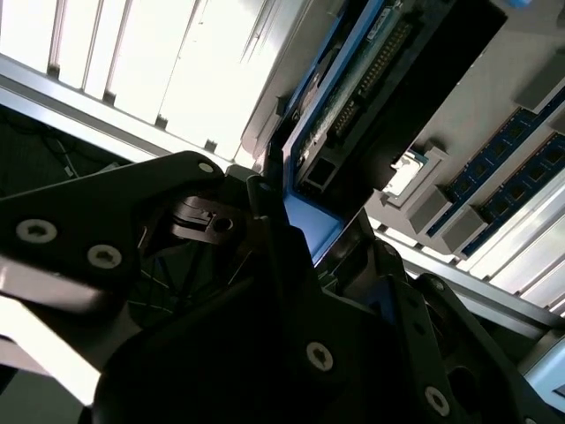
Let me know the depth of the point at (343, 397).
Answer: The camera is 6.3 cm from the point at (343, 397).
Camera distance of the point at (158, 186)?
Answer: I'd say 8.9 cm.
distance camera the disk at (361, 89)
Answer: I'd estimate 9.7 cm.
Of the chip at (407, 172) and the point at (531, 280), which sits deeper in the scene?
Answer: The point at (531, 280) is further away.
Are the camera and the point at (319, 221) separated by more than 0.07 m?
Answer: Yes.
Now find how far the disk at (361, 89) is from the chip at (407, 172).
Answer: They're about 17.2 cm apart.
